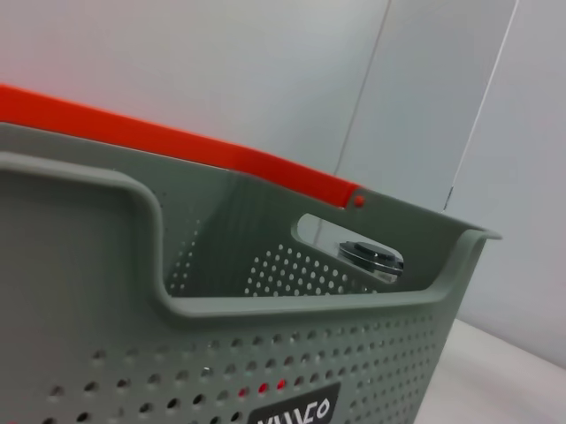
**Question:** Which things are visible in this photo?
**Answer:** The photo shows a grey-green perforated basket with a red strip along its rim and a dark label, a shiny rounded object seen through its handle opening, a pale wall and a white surface.

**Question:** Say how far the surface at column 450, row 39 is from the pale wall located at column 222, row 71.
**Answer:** 424 mm

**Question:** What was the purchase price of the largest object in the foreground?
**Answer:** The purchase price cannot be determined from the photo.

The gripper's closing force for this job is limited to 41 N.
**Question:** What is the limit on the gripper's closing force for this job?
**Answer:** The gripper's closing force is limited to 41 N.

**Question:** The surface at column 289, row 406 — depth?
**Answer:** 224 mm

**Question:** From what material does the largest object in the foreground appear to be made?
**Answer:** It appears to be made of plastic.

